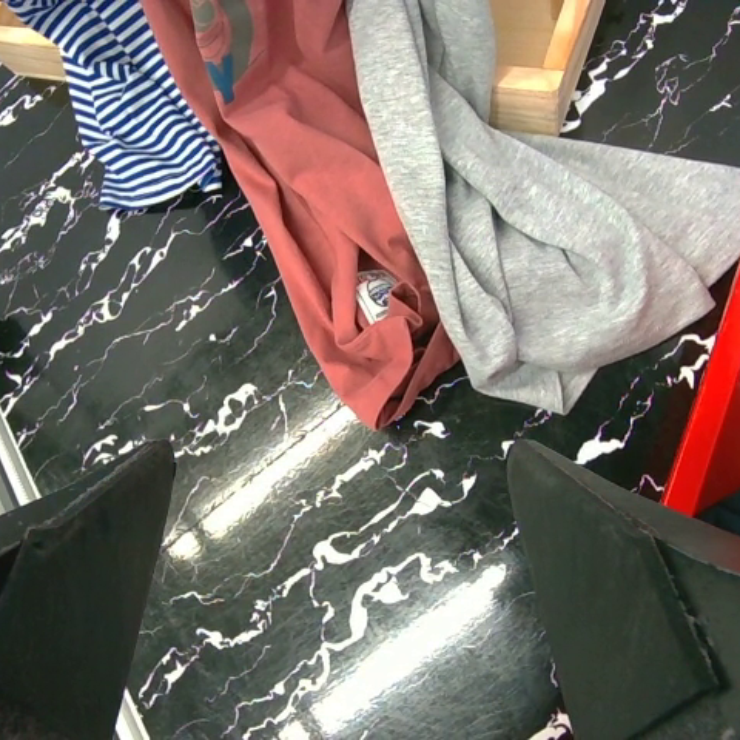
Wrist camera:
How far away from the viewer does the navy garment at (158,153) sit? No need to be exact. 505 millimeters.
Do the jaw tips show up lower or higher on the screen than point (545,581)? Higher.
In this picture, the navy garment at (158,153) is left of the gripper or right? Left.
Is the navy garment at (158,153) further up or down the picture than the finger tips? Up.
